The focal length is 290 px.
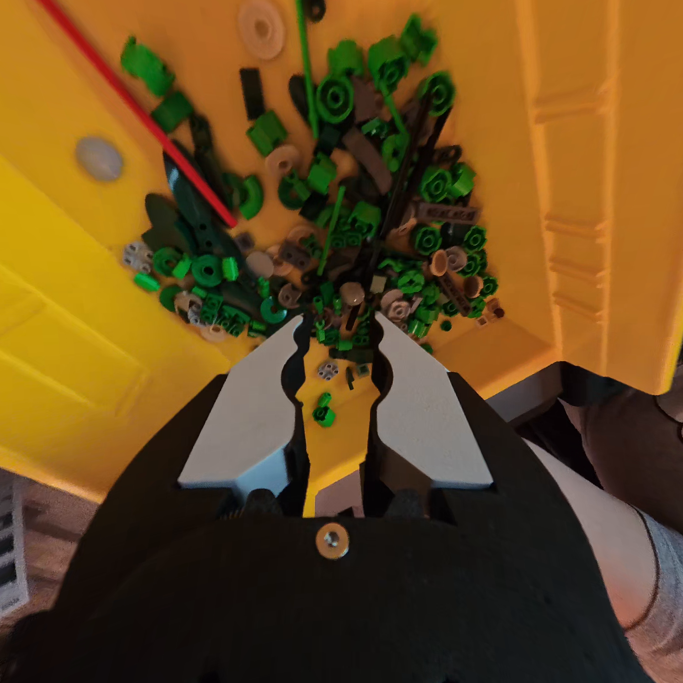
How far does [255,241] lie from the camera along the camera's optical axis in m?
0.157

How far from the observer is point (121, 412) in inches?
4.47

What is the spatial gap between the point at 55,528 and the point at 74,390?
1.852 m

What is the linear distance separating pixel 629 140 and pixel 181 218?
0.573 ft

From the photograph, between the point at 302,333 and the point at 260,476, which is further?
the point at 302,333

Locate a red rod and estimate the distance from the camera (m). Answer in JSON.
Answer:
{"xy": [140, 111], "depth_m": 0.115}

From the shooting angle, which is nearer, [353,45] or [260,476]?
[260,476]

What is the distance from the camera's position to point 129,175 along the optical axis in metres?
0.131

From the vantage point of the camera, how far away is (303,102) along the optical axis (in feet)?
0.414

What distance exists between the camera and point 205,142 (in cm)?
12.6

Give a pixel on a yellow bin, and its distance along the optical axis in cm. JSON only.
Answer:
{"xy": [576, 184], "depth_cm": 11.2}

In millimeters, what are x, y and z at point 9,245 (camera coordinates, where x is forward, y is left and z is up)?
(106, 123, 35)

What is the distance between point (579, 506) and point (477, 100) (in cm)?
31.1

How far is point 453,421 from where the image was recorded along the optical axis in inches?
3.03

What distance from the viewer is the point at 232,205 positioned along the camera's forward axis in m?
0.142

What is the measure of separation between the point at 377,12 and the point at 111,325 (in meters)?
0.176

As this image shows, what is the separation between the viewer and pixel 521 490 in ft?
0.201

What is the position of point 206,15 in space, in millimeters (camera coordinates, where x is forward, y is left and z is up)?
(110, 52, 125)

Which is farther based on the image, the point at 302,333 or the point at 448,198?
the point at 448,198
